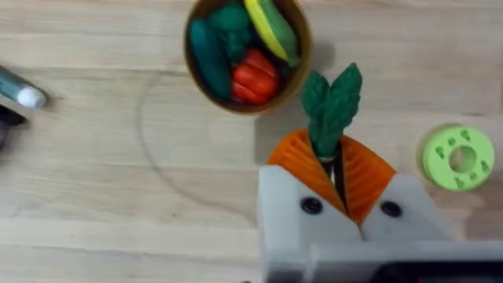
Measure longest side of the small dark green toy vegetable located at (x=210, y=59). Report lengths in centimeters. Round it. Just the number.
9
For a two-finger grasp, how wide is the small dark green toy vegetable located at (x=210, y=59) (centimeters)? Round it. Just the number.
3
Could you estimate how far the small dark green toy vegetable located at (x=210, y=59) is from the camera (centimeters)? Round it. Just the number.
33
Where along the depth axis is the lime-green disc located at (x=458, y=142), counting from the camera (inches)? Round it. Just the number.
15
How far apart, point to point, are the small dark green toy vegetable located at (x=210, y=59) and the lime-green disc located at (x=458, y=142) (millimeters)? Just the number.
345
